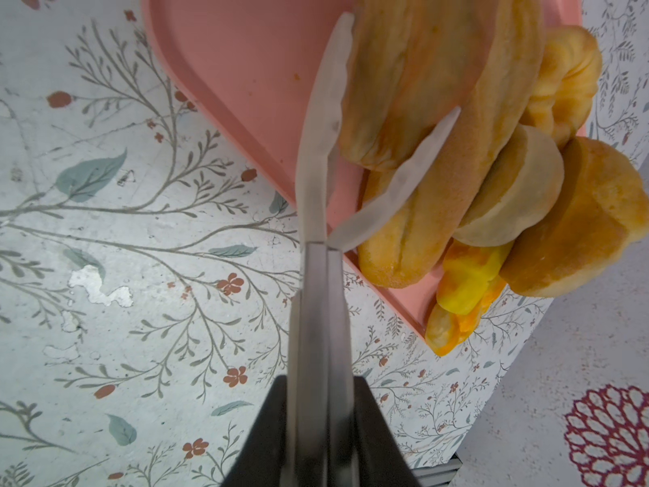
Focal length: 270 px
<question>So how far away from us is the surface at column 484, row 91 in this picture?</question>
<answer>about 14.8 centimetres</answer>
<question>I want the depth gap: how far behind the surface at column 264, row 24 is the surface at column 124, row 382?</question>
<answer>about 3.5 centimetres</answer>
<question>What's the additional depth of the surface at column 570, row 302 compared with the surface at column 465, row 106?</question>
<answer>about 35.6 centimetres</answer>
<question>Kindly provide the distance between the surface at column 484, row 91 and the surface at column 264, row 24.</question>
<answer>about 12.1 centimetres</answer>
